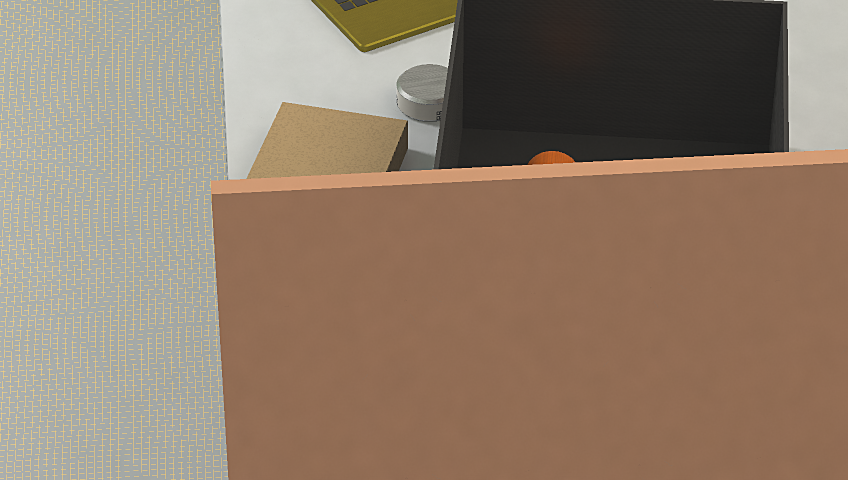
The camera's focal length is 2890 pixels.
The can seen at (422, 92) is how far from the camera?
Roughly 3.68m from the viewpoint.
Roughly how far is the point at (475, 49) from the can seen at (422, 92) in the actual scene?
approx 0.12m
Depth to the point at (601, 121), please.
Looks like 3.65m.
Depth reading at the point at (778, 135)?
Its depth is about 3.43m.
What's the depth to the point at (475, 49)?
I'd say 3.59m.
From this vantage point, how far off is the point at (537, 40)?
Maybe 3.58m.
